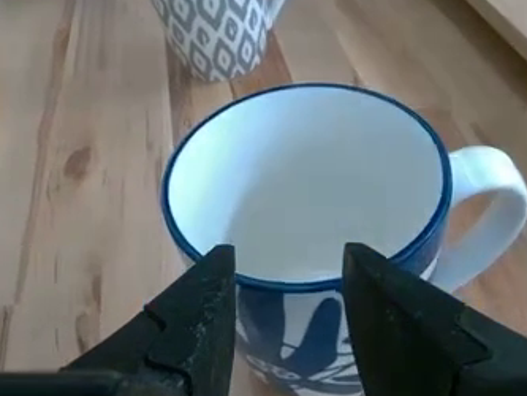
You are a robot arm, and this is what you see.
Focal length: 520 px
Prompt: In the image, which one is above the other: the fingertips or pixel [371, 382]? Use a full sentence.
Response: The fingertips appear above pixel [371, 382] in the image.

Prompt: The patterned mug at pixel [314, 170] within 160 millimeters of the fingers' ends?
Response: Yes

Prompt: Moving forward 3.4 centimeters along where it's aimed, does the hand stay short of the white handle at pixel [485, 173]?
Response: Yes

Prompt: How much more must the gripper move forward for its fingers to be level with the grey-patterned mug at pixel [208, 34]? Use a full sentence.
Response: The grey-patterned mug at pixel [208, 34] lies ahead of the gripper tips, along the gripper axis, by 25 centimeters.

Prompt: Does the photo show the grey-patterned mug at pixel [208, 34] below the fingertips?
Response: No.

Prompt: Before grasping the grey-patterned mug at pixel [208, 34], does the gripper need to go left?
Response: Yes

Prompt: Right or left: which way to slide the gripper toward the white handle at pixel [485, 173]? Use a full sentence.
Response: The white handle at pixel [485, 173] is positioned to the gripper's right.

